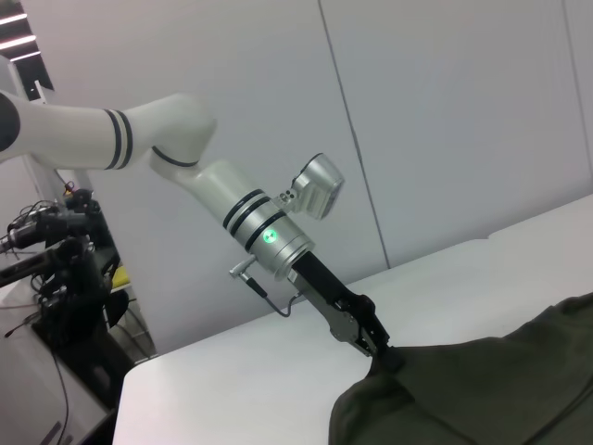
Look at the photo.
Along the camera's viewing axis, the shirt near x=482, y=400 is 50.9 centimeters out.
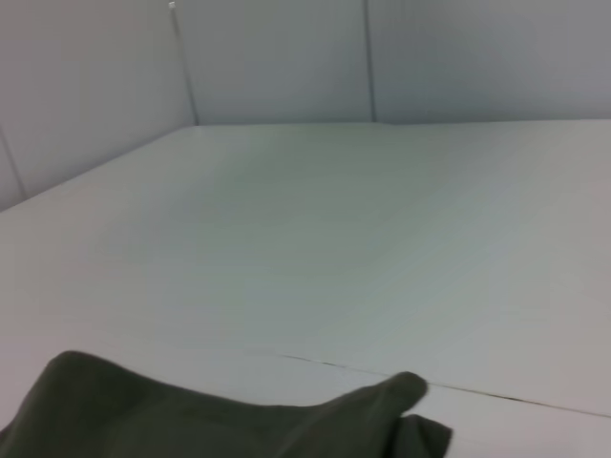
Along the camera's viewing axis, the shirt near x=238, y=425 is 34.5 centimeters out.
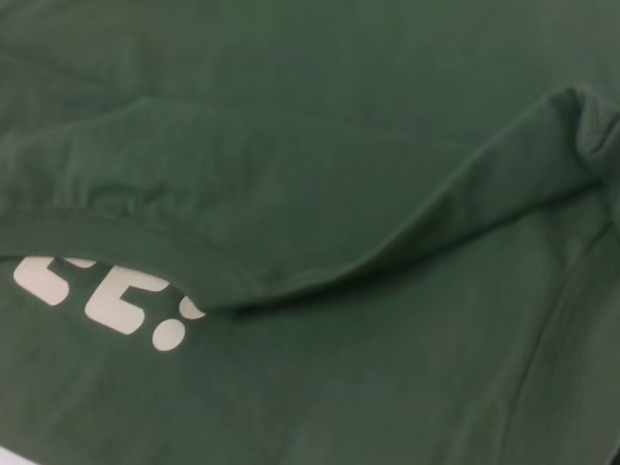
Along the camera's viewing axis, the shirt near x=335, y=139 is 31.2 centimeters out.
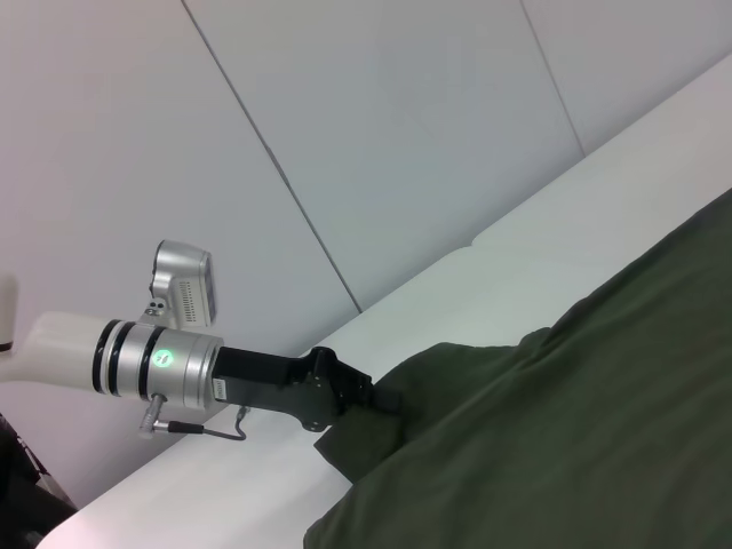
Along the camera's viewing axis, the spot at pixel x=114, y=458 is 82.5 centimeters out.
